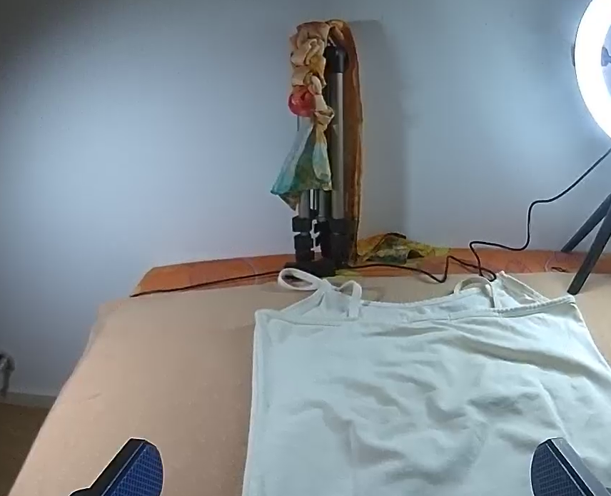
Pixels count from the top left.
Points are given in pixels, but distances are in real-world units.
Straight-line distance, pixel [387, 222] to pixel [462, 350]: 27.3 cm.
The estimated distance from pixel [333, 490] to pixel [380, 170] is 44.5 cm.
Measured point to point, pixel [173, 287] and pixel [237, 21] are 37.9 cm apart.
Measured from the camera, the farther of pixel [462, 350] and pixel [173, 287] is pixel [173, 287].
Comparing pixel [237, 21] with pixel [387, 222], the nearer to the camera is pixel [237, 21].
